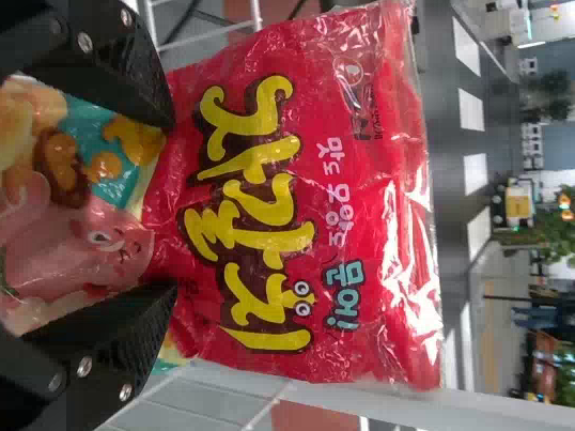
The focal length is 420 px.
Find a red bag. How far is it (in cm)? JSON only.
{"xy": [288, 212], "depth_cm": 15.6}
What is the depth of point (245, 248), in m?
0.157
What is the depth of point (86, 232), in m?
0.152
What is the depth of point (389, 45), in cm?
17.0
